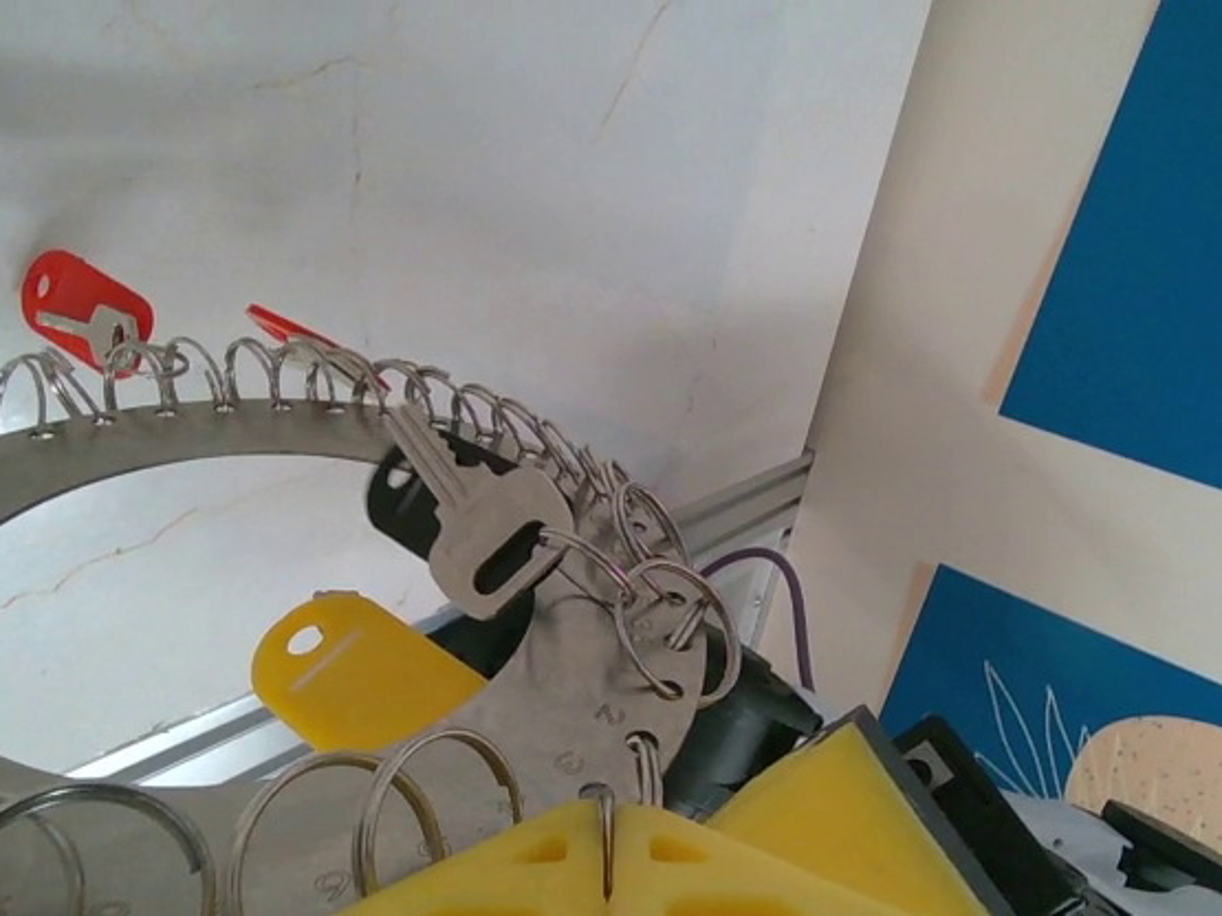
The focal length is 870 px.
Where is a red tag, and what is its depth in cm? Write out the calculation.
Position in the image: (64, 287)
Edges: (59, 347), (105, 275)
Size in pixels = sqrt((105 - 59)**2 + (347 - 275)**2) = 85 px
Physical size ~ 2.3 cm
Depth = focal length * physical size / size in pixels = 870 * 2.3 / 85 = 23.5 cm
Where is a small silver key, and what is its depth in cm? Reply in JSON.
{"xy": [108, 329], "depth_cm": 22.9}
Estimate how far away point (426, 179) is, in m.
0.307
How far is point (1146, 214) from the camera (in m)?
0.538
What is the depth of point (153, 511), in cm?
27.8
